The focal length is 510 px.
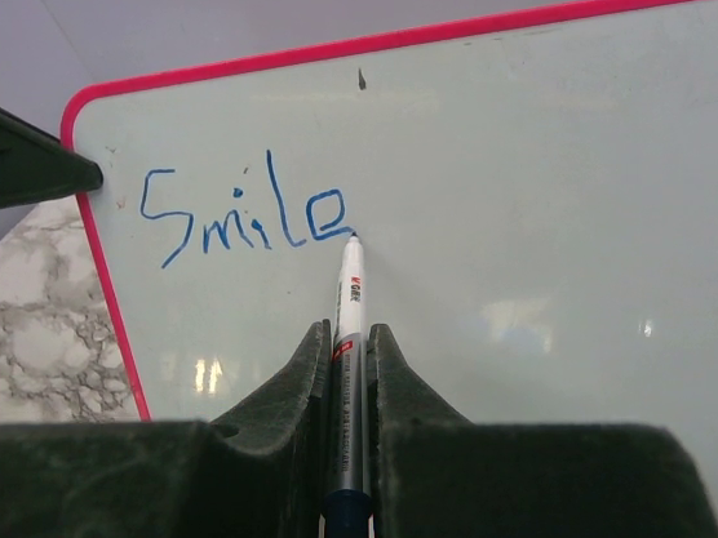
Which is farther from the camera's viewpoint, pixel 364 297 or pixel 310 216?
pixel 310 216

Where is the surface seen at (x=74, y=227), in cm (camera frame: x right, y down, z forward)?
(-34.9, -5.1, 62.8)

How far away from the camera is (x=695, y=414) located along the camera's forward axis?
191 millimetres

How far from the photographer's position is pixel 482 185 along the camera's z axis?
18.5 cm

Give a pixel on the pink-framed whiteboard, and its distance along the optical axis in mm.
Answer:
[541,190], 180 mm

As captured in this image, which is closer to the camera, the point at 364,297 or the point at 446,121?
the point at 364,297

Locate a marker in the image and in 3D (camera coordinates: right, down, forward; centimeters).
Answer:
[348,296], at (-0.3, 0.8, 15.7)

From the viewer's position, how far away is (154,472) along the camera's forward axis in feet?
0.113

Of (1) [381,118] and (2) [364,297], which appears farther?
(1) [381,118]

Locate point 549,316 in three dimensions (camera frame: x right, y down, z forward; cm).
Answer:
(7.3, 1.8, 19.1)

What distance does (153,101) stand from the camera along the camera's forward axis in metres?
0.214

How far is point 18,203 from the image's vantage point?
0.713 ft

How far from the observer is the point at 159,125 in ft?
0.708

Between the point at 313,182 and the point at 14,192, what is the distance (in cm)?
12.6

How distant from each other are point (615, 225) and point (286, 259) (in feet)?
0.421

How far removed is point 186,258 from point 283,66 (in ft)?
0.305

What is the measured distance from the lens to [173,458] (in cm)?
3.7

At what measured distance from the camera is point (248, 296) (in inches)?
8.83

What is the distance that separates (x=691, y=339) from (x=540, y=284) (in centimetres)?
5.9
